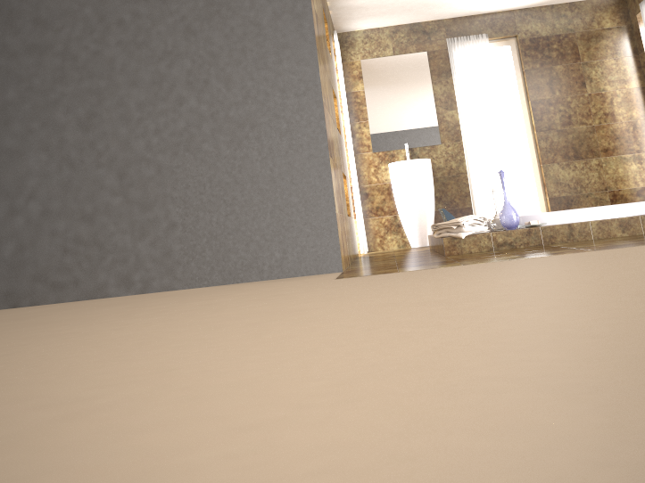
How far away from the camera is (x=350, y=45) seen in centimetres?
872

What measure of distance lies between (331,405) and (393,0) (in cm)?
706

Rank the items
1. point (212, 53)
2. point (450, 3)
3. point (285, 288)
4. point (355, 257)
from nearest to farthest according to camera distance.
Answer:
1. point (285, 288)
2. point (212, 53)
3. point (355, 257)
4. point (450, 3)

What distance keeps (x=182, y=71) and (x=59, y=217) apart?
1225mm

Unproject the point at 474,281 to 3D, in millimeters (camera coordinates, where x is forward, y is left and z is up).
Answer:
(3057, -570, -139)

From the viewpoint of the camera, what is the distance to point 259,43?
4.97 meters

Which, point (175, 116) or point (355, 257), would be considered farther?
point (355, 257)

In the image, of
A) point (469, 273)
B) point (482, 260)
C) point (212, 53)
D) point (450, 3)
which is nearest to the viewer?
point (469, 273)

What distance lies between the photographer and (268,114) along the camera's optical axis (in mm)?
4970

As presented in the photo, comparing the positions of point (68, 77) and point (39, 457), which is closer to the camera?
point (39, 457)

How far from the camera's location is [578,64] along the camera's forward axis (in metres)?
8.52

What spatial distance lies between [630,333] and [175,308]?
2.27 m

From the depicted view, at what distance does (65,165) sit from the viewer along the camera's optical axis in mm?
5088

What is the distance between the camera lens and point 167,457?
98 centimetres

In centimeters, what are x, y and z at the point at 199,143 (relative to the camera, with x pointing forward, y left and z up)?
(501, 80, 62)

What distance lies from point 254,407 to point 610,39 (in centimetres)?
839

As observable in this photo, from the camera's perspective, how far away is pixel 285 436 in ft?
3.33

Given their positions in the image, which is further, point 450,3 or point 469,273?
point 450,3

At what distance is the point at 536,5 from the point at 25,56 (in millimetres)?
5814

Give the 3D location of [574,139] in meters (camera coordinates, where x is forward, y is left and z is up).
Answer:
(8.55, -2.78, 1.10)

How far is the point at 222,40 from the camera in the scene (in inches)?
196

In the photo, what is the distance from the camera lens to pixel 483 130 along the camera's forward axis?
8.60m

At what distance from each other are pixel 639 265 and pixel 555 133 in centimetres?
595
